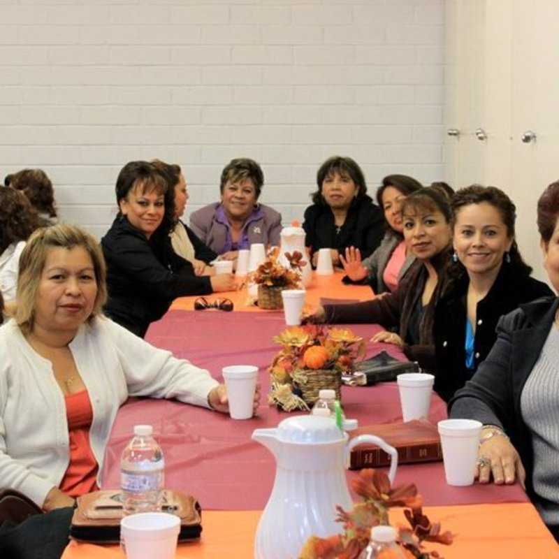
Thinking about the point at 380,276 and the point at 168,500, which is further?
the point at 380,276

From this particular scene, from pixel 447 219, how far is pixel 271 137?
12.0ft

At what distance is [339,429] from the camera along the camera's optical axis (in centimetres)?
172

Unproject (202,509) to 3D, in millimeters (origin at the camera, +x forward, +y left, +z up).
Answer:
(2148, 149, -444)

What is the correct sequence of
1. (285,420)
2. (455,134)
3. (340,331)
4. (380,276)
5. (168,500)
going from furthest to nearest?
(455,134) > (380,276) > (340,331) > (168,500) > (285,420)

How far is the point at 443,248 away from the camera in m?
4.50

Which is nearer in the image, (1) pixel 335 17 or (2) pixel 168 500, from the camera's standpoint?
(2) pixel 168 500

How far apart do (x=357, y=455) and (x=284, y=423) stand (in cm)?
66

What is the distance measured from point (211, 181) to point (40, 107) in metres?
1.35

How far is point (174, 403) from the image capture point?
3.09m

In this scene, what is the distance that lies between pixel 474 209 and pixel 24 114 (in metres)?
5.00

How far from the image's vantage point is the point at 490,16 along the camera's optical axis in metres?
6.31

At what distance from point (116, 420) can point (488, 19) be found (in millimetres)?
4219

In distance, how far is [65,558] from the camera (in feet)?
6.24

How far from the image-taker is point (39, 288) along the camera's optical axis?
3096 millimetres

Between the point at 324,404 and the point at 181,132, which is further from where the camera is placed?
the point at 181,132

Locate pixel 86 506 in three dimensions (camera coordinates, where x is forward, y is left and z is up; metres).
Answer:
(2.06, 0.36, -0.42)

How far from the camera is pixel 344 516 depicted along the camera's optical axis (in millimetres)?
1372

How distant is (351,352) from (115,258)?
8.80ft

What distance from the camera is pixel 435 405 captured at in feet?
9.61

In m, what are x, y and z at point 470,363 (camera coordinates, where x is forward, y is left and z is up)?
(3.70, -0.64, -0.28)

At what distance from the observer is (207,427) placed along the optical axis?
9.16 feet

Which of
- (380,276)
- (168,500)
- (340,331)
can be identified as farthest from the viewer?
(380,276)
